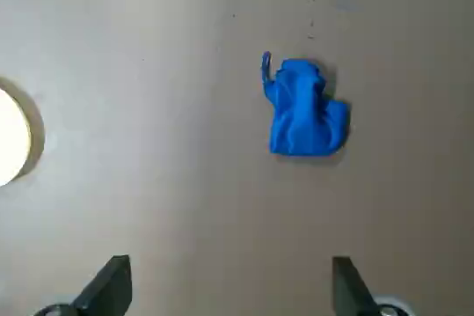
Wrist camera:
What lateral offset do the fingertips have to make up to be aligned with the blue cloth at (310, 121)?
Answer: 9.3 cm to the right
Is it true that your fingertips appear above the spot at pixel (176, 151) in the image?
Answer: no
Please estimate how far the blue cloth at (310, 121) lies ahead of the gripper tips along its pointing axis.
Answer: approximately 35.6 cm
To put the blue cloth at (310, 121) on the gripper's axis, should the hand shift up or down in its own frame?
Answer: up
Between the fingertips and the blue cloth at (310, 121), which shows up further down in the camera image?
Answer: the fingertips
